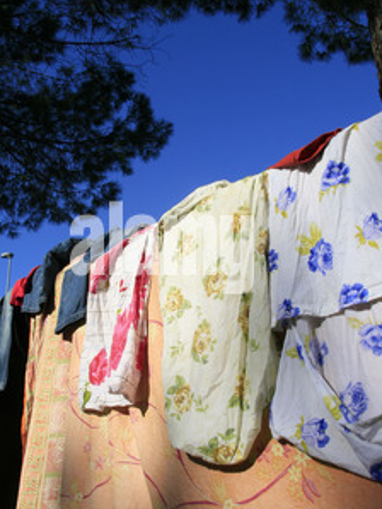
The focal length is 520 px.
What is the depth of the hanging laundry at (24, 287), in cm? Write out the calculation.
Edge pixels: (34, 266), (15, 307)
Real size: about 25.1 cm
Size in the image = sqrt((34 - 15)^2 + (307 - 266)^2) = 45 px
Distance from the camera = focal length * real size / size in the image = 520 * 25.1 / 45 = 290.0 cm
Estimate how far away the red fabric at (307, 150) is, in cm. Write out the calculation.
Edge pixels: (272, 168), (341, 128)
Real size: about 21.4 cm
Size in the image = sqrt((341 - 272)^2 + (168 - 128)^2) = 80 px
Distance from the camera = focal length * real size / size in the image = 520 * 21.4 / 80 = 139.1 cm
